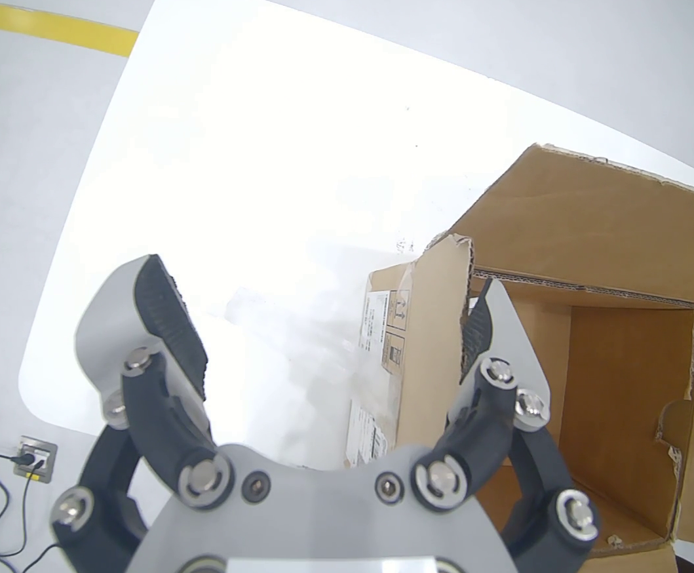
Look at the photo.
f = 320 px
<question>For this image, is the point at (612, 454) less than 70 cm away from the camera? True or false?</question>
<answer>true</answer>
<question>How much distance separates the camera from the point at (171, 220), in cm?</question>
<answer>Somewhere near 35.7 cm.</answer>
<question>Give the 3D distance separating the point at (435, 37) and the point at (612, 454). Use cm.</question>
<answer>Looks like 135.4 cm.</answer>
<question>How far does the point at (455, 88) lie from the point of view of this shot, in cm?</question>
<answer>Roughly 43.2 cm from the viewpoint.</answer>
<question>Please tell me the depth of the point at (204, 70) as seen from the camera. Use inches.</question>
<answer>The camera is 14.4 in from the point at (204, 70).</answer>
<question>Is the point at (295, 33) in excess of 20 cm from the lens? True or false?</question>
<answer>true</answer>
